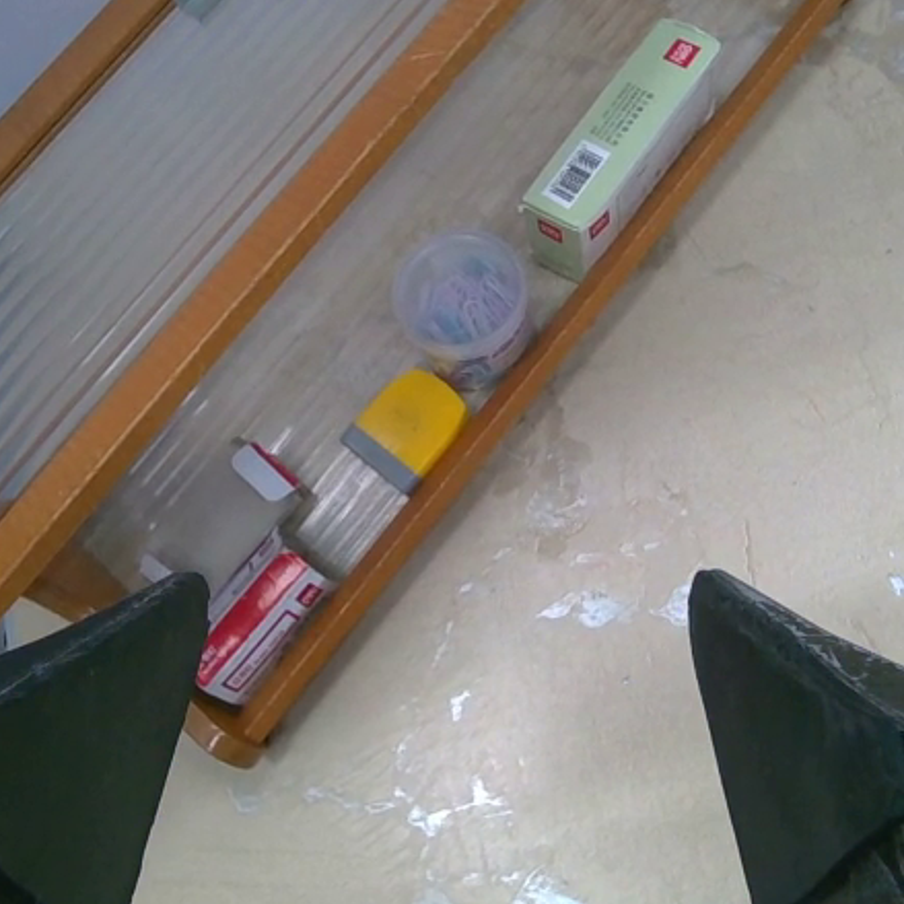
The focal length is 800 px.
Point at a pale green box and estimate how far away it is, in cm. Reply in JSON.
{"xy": [606, 169], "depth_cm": 35.3}
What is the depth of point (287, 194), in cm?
25.9
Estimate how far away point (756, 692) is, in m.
0.11
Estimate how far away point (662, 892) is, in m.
0.32
